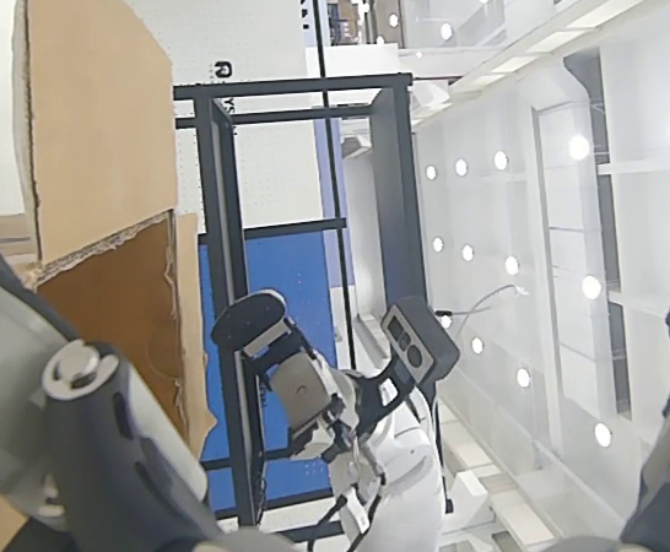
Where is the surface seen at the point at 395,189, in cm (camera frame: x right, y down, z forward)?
(11.3, -16.2, 109.9)

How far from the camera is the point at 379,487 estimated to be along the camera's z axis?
58.9cm

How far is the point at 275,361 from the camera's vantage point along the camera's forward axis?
0.493m

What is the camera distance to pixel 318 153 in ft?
10.692

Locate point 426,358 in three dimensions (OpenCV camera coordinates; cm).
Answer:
(7.3, 6.6, 47.4)

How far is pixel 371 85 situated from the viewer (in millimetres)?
1011

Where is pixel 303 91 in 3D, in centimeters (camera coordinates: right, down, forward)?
(-5.6, -31.5, 99.4)

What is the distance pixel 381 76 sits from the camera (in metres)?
1.011

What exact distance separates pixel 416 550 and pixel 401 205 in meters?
0.621

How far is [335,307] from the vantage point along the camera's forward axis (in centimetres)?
365.4

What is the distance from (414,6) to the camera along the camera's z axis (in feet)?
18.060

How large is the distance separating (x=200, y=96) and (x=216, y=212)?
0.643 feet

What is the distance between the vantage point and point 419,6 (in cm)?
551.1

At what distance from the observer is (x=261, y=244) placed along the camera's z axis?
3276mm

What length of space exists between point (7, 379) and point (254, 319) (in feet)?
1.315
